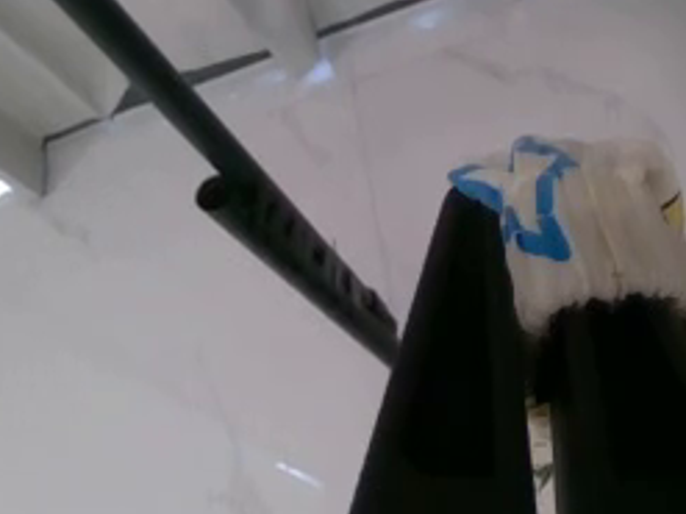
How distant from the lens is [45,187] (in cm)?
168.3

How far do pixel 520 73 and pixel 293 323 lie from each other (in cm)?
52.5

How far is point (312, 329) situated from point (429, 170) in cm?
29.9

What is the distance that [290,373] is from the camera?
1341 millimetres

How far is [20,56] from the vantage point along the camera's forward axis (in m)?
1.525

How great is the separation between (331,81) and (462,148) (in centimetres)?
29.2

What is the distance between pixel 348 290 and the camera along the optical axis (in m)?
0.688

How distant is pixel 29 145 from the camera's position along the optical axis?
5.497 feet

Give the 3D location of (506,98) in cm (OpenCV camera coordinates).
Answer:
(26.0, -24.8, 138.8)

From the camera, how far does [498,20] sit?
1455 mm

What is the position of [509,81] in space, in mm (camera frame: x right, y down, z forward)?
(266, -277, 1400)

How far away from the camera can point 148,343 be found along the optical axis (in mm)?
1460

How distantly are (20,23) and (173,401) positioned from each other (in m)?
0.645

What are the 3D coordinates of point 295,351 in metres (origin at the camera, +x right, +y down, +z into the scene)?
(-0.064, 0.138, 1.352)

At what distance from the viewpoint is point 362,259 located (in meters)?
1.371

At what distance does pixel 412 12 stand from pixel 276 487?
2.633 ft

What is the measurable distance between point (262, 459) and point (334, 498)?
130 millimetres

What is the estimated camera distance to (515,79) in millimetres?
1398
